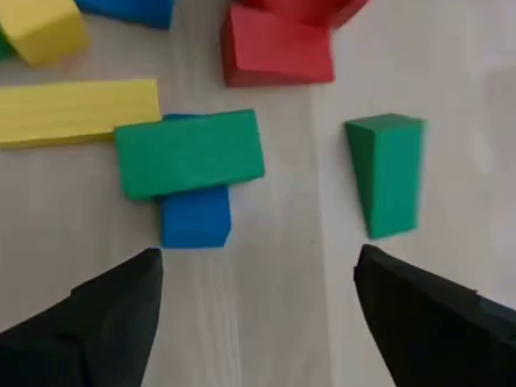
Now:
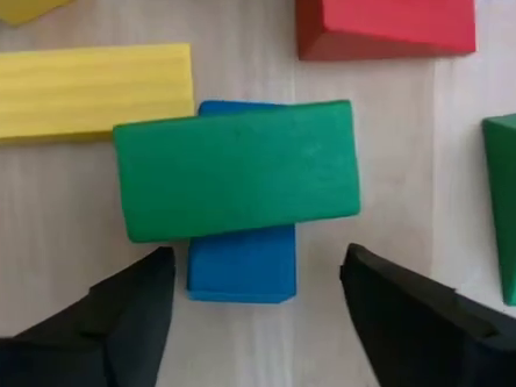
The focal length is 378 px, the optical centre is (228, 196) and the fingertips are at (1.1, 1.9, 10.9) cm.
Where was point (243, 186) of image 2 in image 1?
[193, 161]
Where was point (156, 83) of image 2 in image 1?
[135, 102]
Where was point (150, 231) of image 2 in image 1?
[139, 190]
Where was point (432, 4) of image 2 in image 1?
[304, 52]
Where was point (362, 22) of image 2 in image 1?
[260, 64]
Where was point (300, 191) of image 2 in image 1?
[227, 163]
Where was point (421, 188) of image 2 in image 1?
[309, 166]
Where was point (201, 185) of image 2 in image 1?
[169, 161]
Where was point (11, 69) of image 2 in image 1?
[40, 95]
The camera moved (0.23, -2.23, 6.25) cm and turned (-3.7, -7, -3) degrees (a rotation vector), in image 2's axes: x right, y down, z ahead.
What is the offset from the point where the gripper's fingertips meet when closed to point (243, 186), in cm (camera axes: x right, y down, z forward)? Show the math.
In image 1: (193, 161)
Lens distortion: small
Corrected for the turn = (193, 161) rotated by (3.7, 7, 3) degrees = (242, 136)
Disparity in y = 136 − 186 = -50 px
Pixels from centre = 136 − 196 = -60 px
Depth = (focal length × move down − pixels from centre × move ahead) ÷ disparity = (378 × (-2.23) − (-60) × 6.25) ÷ (-50) = (-842.94 − (-375)) ÷ (-50) = -467.94 ÷ (-50) = 9.4 cm
Right of the camera = (x − centre x) × depth ÷ focal length = (243 − 228) × 9.4 ÷ 378 = 0.4 cm
Down from the camera = (y − centre y) × depth ÷ focal length = (186 − 196) × 9.4 ÷ 378 = -0.2 cm
From the fingertips = (right, down, depth) − fingertips = (0.4, -0.2, 9.4) − (1.1, 1.9, 10.9) = (-0.7, -2.1, -1.5) cm
Would the fingertips close on that exact spot? no
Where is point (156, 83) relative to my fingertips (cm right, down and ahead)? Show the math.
In image 1: (135, 102)
Lens distortion: small
Corrected for the turn = (135, 102) rotated by (3.7, 7, 3) degrees = (187, 74)
Disparity in x = 187 − 156 = 31 px
Pixels from centre = 187 − 228 = -41 px
Depth = (focal length × move right − pixels from centre × move ahead) ÷ disparity = (378 × 0.23 − (-41) × 6.25) ÷ 31 = (86.94 − (-256.25)) ÷ 31 = 343.19 ÷ 31 = 11.1 cm
Right of the camera = (x − centre x) × depth ÷ focal length = (156 − 228) × 11.1 ÷ 378 = -2.1 cm
Down from the camera = (y − centre y) × depth ÷ focal length = (83 − 196) × 11.1 ÷ 378 = -3.3 cm
From the fingertips = (right, down, depth) − fingertips = (-2.1, -3.3, 11.1) − (1.1, 1.9, 10.9) = (-3.2, -5.2, 0.2) cm
Would the fingertips close on that exact spot? no
